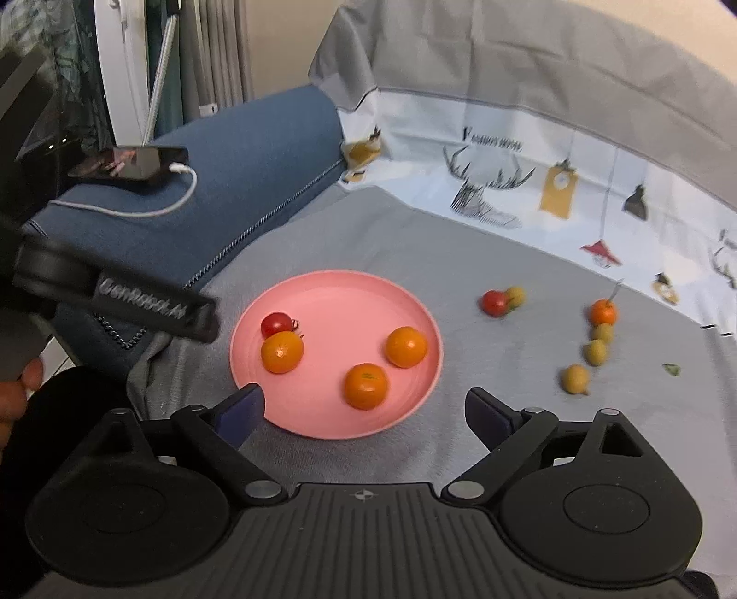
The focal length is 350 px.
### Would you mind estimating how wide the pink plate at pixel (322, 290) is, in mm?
~195 mm

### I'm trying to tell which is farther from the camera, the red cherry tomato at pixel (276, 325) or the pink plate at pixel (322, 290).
The pink plate

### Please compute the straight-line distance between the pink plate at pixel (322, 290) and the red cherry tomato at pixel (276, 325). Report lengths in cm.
~7.7 cm

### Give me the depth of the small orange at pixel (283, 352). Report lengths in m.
~0.299 m

